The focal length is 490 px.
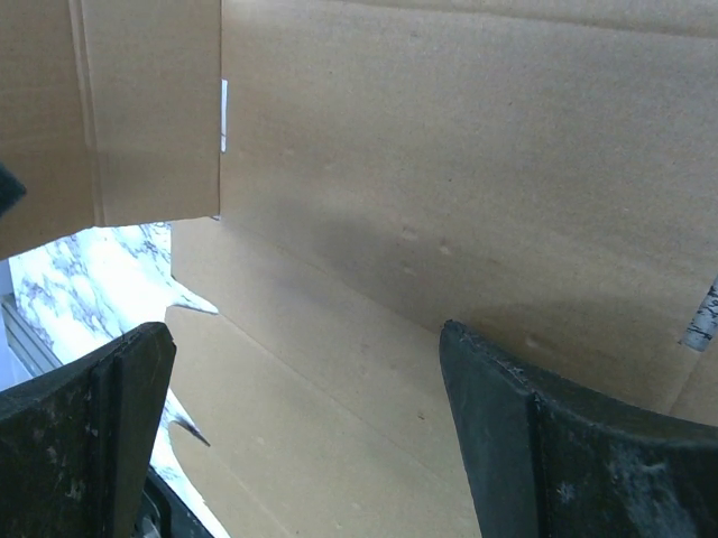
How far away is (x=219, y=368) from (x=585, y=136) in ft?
0.667

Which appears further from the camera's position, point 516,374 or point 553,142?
point 553,142

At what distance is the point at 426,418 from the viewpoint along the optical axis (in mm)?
169

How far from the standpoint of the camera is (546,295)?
133 millimetres

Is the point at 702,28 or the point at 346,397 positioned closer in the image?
the point at 702,28

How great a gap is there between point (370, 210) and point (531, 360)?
68 millimetres

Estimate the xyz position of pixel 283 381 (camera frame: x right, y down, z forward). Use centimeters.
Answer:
(-3.5, 5.1, 21.8)

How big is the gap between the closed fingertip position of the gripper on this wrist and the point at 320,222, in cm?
5.0

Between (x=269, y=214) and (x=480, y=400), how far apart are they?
11.9cm

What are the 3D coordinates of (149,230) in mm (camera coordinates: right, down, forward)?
(-120, -22, 271)

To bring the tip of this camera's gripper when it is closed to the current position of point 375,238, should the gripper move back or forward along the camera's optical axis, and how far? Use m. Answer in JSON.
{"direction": "forward", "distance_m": 0.018}

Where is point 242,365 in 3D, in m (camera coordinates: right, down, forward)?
(-0.058, 0.048, 0.237)

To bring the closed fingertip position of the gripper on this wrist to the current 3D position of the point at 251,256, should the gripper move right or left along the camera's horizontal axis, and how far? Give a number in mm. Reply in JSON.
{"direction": "left", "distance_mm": 31}

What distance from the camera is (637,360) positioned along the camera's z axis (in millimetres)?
123

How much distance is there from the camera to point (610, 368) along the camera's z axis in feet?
0.417

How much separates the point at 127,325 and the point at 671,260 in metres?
0.313

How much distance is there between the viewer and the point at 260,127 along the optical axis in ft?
0.626

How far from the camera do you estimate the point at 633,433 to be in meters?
0.066

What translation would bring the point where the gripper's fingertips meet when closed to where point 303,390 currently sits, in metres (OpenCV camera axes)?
(-0.008, 0.033, 0.061)

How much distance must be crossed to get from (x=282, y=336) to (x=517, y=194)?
4.71 inches

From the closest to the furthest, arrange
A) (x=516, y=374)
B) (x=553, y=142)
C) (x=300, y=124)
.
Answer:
(x=516, y=374), (x=553, y=142), (x=300, y=124)

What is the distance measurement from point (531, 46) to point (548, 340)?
0.248 ft

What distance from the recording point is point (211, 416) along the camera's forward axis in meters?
0.270

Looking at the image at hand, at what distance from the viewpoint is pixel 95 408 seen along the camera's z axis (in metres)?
0.095

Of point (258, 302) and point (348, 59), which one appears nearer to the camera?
point (348, 59)

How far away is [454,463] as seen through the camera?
6.50 inches

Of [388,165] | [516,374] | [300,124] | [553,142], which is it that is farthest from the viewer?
[300,124]
